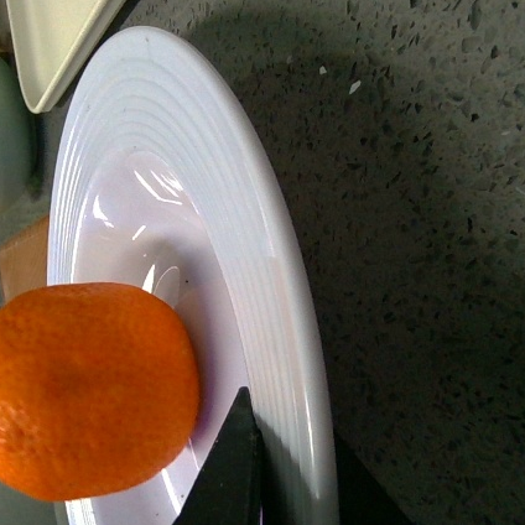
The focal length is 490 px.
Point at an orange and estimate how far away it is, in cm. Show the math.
Pixel: (87, 377)
Endpoints: (71, 285), (100, 494)
Span in the image = sqrt((100 - 71)^2 + (494 - 285)^2) = 211 px
True span ≈ 6.3 cm
Distance from the camera = focal length * true span / span in the image = 490 * 6.3 / 211 = 14.6 cm
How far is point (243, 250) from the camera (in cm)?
8.2
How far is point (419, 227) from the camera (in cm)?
9.9
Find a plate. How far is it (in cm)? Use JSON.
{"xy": [166, 186], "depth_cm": 15.3}
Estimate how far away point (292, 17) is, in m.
0.120
